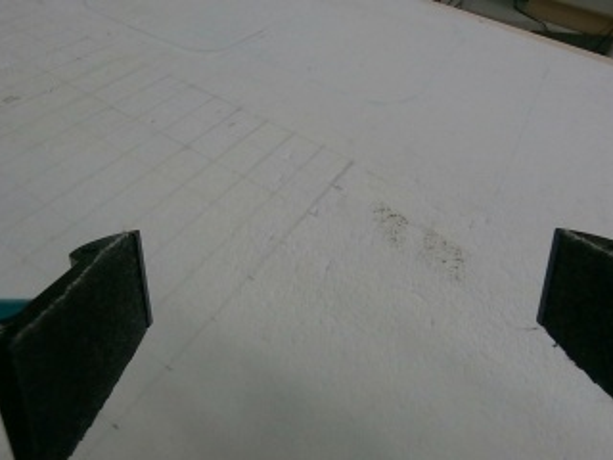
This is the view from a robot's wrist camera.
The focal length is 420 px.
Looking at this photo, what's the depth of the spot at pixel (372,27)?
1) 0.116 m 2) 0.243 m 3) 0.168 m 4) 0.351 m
4) 0.351 m
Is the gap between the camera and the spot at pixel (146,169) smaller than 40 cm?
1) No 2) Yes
2) Yes
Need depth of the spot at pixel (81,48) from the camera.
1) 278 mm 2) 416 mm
1) 278 mm
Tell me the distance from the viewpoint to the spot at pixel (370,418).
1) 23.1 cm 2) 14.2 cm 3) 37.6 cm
2) 14.2 cm
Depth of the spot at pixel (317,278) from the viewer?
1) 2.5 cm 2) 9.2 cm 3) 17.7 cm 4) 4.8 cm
3) 17.7 cm
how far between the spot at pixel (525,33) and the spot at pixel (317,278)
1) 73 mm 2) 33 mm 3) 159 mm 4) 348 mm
4) 348 mm
